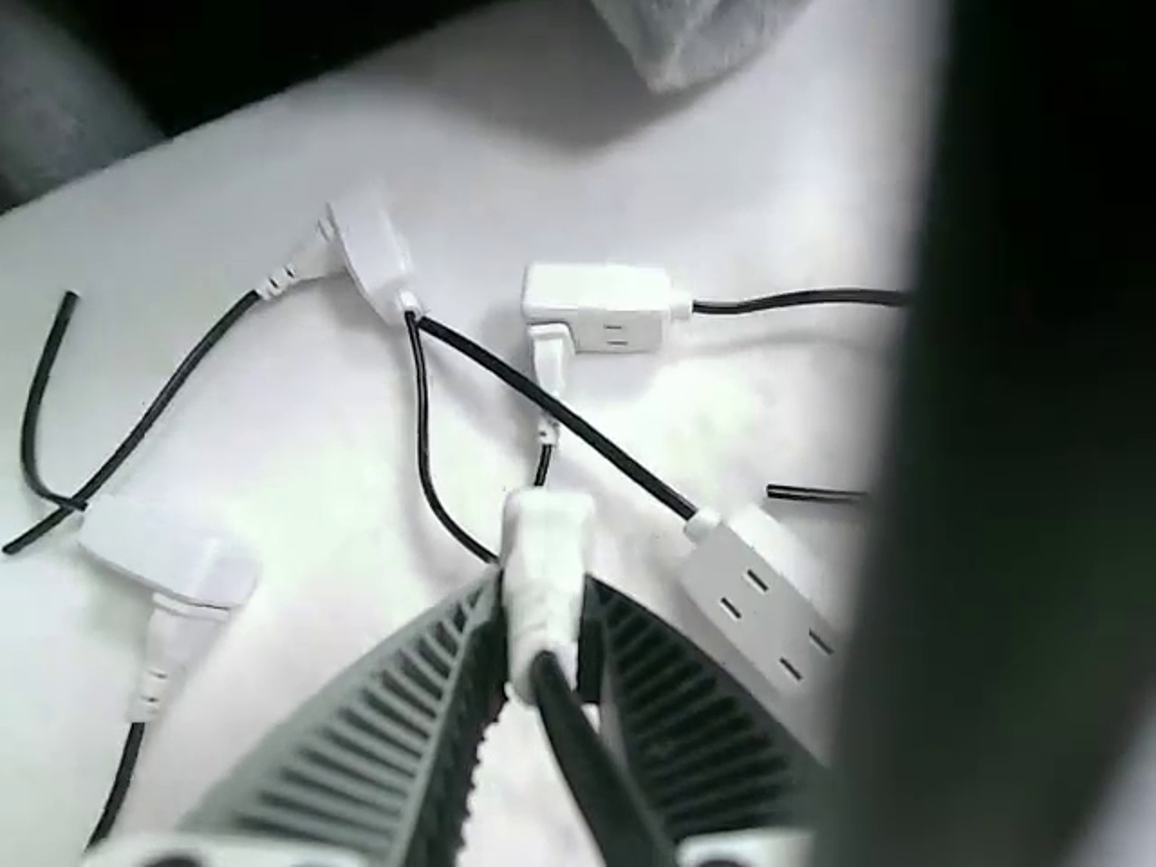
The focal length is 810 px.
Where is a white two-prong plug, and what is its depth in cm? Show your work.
Pixel: (546, 531)
Opposite edges: (503, 594), (582, 602)
Apparent size = √((582 - 503)² + (602 - 594)²) = 79 px
True size ≈ 1.2 cm
Depth = focal length · true size / apparent size = 810 · 1.2 / 79 = 12.3 cm
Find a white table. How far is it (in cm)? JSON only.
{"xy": [273, 416], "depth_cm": 25.6}
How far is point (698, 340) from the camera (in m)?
0.243
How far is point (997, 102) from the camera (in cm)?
25.3
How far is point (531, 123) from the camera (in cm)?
27.4
